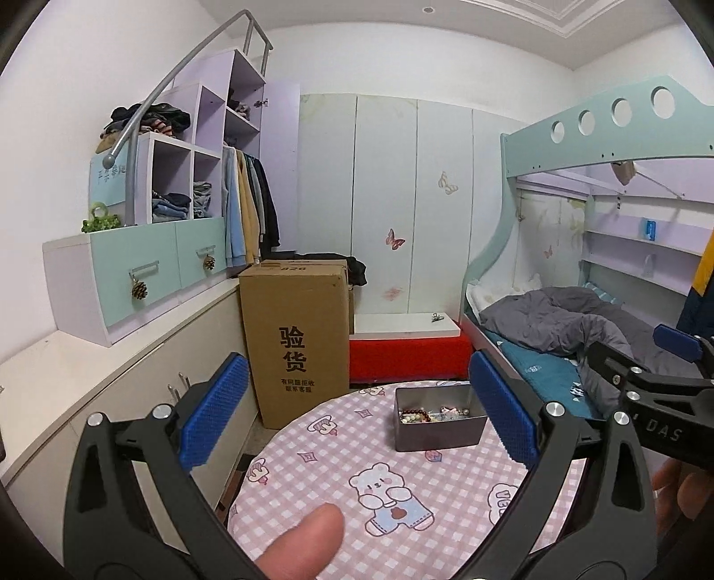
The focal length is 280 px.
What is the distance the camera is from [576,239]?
5.569 feet

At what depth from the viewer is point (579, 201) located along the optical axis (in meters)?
1.634

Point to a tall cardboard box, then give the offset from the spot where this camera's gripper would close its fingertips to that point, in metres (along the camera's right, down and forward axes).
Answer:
(297,344), offset (-0.260, 0.254, 0.984)

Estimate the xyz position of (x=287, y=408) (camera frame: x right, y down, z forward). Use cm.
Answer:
(-34.8, 64.0, 118.7)

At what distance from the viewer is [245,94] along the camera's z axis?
139.5 centimetres

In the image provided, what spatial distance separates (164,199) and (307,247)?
1.075 metres

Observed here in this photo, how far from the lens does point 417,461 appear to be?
0.344m

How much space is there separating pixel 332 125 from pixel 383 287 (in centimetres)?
111.2

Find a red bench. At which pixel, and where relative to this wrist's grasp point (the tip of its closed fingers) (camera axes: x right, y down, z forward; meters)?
(408, 357), offset (0.285, 0.436, 1.388)

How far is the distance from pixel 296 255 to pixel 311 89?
1.125 m

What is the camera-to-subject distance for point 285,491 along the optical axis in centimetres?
28.1

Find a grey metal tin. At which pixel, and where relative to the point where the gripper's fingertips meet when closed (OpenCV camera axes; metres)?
(440, 431), offset (0.121, 0.198, 0.222)

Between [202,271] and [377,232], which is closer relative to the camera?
[202,271]

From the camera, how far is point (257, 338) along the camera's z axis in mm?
1108

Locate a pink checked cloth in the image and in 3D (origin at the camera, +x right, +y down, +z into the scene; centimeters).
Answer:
[339, 460], at (-3.0, 28.1, 35.0)

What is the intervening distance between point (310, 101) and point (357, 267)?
113.7 cm

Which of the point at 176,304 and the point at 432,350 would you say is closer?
the point at 176,304

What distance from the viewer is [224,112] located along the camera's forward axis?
100.5 centimetres

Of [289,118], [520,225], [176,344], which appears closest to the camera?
[176,344]

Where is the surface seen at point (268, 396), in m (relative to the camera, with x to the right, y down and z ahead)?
(-0.432, 0.579, 1.176)

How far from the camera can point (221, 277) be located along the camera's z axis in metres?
1.133
